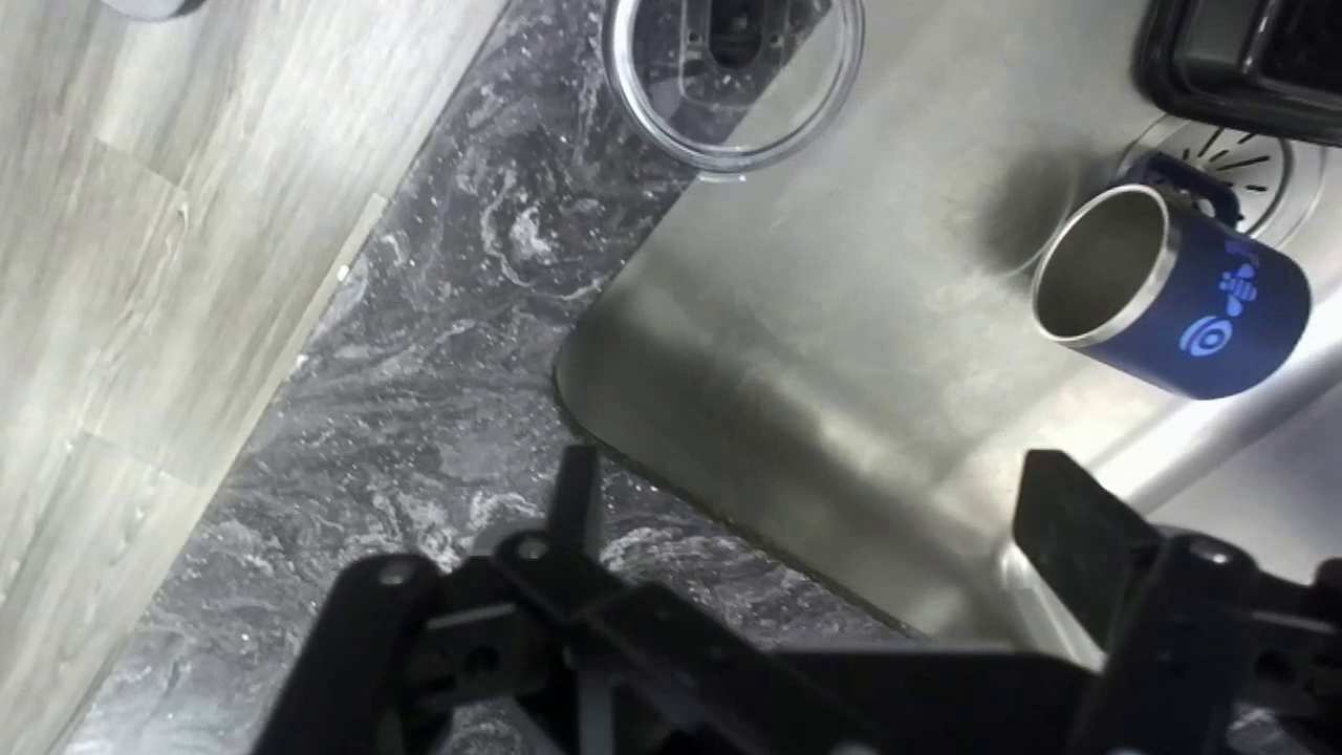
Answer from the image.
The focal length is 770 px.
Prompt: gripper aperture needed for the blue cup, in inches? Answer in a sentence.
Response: The width across the blue cup works out to 3.5 in.

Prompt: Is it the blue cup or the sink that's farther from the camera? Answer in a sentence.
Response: Depth comparison of the blue cup and the sink: the farther is the sink.

